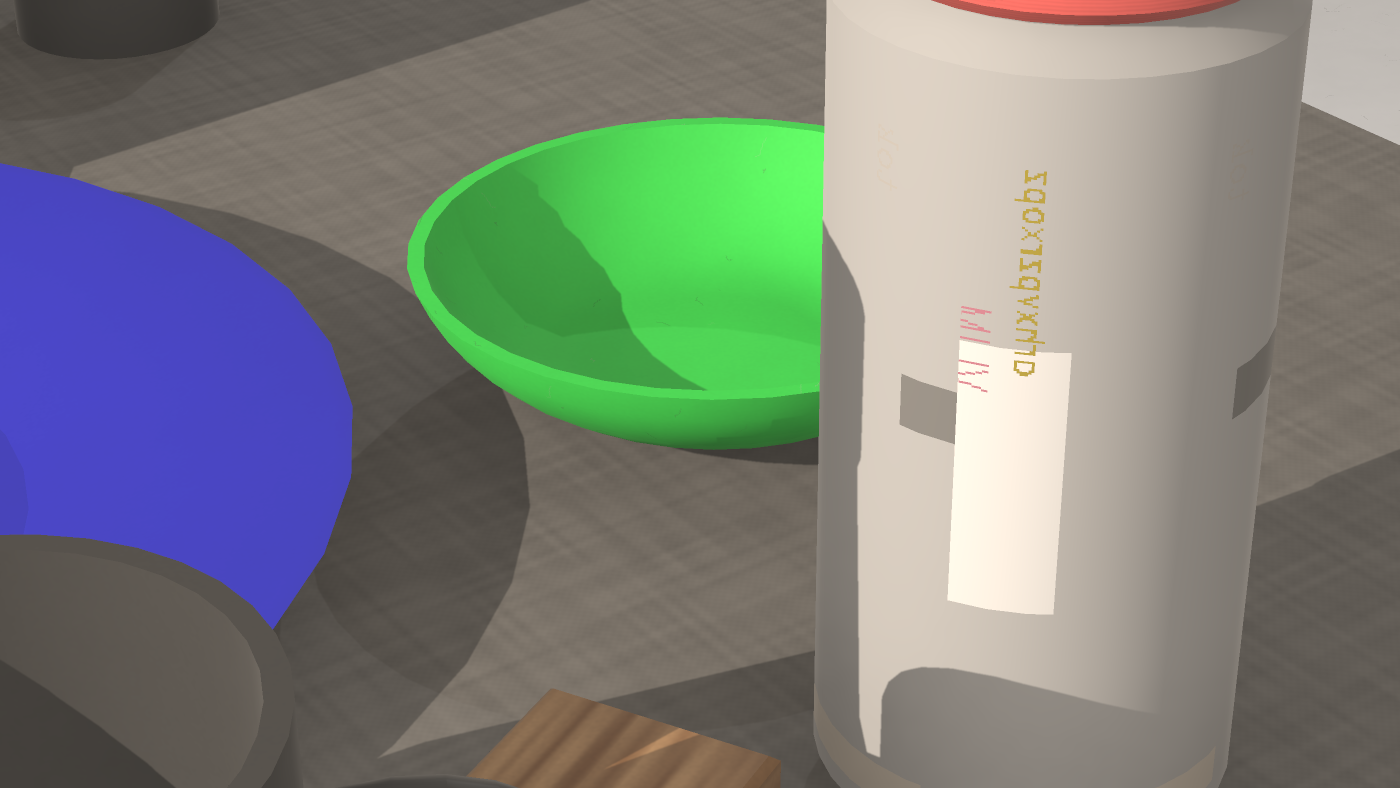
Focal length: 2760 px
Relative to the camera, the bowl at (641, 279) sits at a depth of 53.7 cm.
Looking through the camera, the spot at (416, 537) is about 46.6 cm away.
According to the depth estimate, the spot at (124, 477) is 46.6 cm from the camera.
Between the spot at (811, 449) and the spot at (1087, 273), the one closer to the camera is the spot at (1087, 273).
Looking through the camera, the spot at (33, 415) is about 49.1 cm away.
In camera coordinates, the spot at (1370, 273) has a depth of 54.7 cm.
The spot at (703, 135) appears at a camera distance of 54.8 cm.
